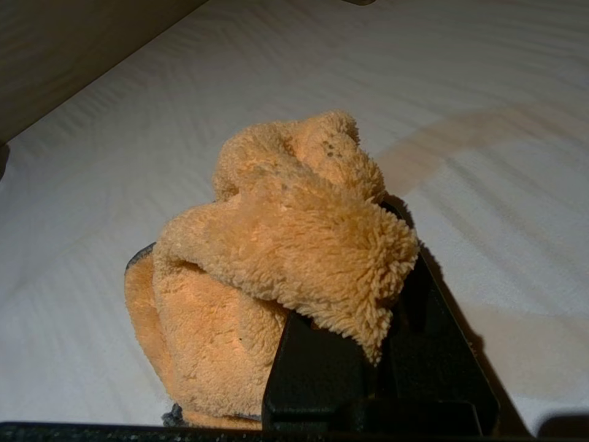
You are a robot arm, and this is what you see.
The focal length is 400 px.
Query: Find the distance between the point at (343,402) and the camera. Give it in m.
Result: 0.069
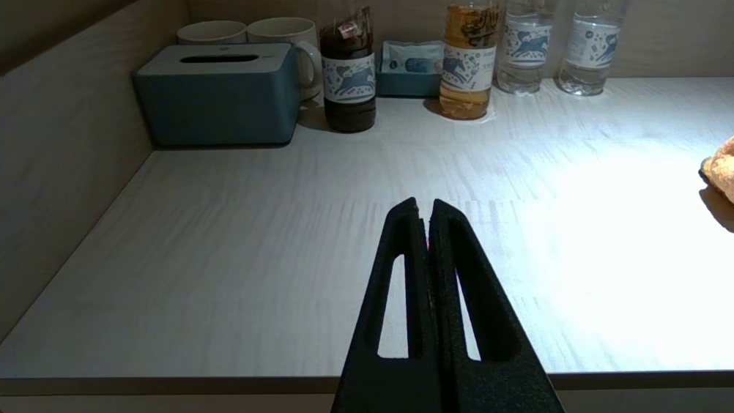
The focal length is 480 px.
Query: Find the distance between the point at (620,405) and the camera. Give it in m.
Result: 0.323
